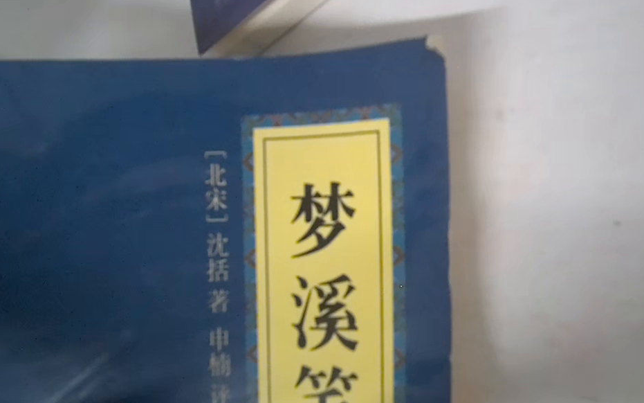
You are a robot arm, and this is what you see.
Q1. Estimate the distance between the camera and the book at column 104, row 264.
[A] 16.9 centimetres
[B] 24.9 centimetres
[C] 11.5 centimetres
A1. C

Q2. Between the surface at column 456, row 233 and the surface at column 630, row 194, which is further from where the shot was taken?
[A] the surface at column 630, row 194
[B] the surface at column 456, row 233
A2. B

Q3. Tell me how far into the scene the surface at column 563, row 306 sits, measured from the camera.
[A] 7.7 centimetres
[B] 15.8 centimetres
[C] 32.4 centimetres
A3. A

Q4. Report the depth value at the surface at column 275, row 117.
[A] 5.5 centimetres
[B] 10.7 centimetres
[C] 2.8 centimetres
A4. B

